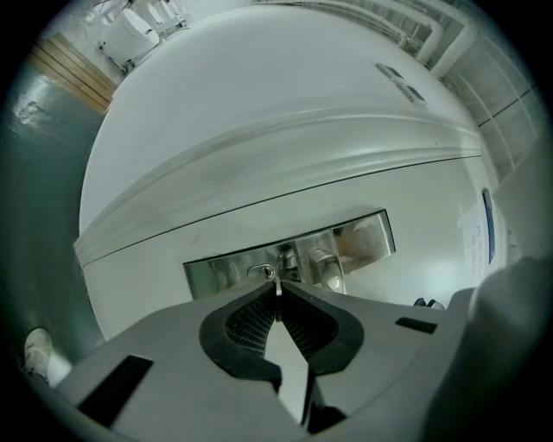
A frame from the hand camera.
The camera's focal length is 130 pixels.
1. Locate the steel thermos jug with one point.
I can't find the steel thermos jug in this picture.
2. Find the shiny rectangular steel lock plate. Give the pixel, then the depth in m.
column 363, row 243, 0.156 meters
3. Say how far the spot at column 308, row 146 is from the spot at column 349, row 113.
Just about 0.095 meters.
